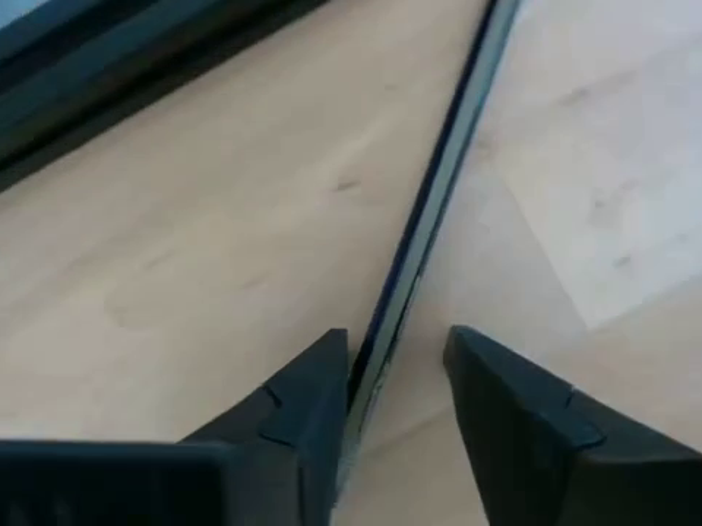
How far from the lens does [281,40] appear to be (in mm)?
103

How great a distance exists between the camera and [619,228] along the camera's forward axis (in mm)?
99

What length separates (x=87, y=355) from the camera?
10.3 cm

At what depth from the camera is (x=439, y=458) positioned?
0.322 feet

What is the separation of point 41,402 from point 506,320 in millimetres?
103

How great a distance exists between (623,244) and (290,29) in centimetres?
8.5

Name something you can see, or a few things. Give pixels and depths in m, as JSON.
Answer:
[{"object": "thin dark stick", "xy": [446, 161], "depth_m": 0.100}]

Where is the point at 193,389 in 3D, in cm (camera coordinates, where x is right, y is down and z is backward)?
(-3.4, 2.7, -10.2)

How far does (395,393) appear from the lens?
100mm

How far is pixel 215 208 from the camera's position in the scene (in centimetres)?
10.2

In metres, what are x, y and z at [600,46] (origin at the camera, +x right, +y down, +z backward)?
(0.053, -0.046, -0.101)

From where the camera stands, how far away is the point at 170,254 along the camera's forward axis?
0.10 metres

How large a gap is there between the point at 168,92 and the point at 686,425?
0.13 meters

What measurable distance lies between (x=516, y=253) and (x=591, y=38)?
49 mm

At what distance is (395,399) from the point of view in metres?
0.10
